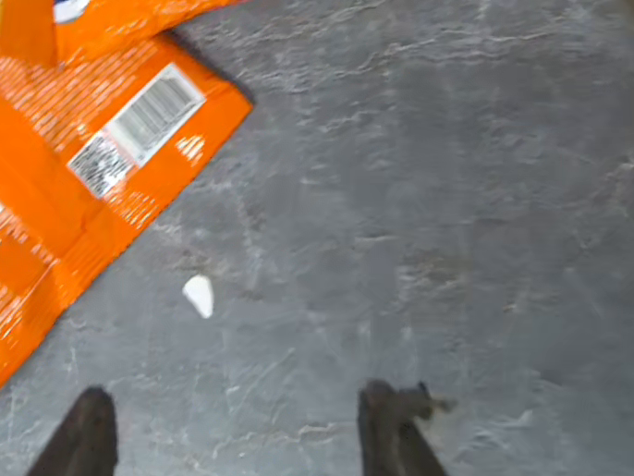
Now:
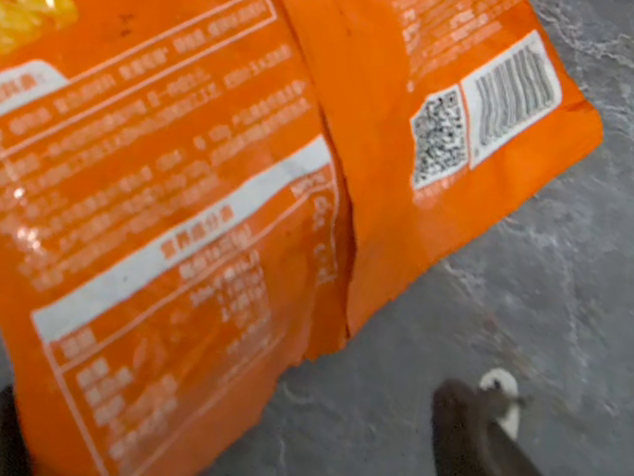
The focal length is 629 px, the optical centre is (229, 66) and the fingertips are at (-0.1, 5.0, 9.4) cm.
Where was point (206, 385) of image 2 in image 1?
out of view
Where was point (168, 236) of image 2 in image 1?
out of view
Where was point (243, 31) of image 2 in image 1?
out of view
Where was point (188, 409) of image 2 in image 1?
out of view
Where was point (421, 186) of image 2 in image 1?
[106, 191]
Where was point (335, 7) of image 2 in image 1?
out of view
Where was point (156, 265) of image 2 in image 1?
out of view
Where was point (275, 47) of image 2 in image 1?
out of view
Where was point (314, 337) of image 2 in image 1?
[69, 292]
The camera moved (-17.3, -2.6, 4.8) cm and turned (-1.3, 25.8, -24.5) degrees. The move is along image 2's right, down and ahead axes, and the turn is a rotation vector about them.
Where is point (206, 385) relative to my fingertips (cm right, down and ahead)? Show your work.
Same point in image 1: out of view, so can't triangulate
Depth by eye ≈ 8.9 cm
Right of the camera ≈ -0.3 cm
Down from the camera ≈ 4.2 cm
Offset = (right, down, depth) - fingertips = (-0.3, 4.2, 8.9) - (-0.1, 5.0, 9.4) = (-0.2, -0.8, -0.5) cm
Is that point where the fingertips would close? yes
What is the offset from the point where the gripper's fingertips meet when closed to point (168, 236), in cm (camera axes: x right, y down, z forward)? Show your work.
Same point in image 1: out of view, so can't triangulate
Depth by eye ≈ 8.4 cm
Right of the camera ≈ -0.8 cm
Down from the camera ≈ 2.1 cm
Offset = (right, down, depth) - fingertips = (-0.8, 2.1, 8.4) - (-0.1, 5.0, 9.4) = (-0.7, -2.9, -1.0) cm
Is that point where the fingertips would close? no
